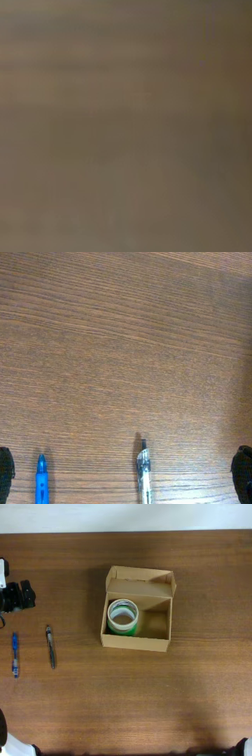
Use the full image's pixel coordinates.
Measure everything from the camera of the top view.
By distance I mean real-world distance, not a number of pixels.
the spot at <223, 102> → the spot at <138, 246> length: 175 mm.
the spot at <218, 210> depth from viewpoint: 508 mm.
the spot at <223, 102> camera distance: 550 mm.
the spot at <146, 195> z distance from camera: 497 mm.
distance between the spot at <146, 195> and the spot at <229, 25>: 214 mm.
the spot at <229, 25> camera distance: 584 mm.
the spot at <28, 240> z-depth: 455 mm.
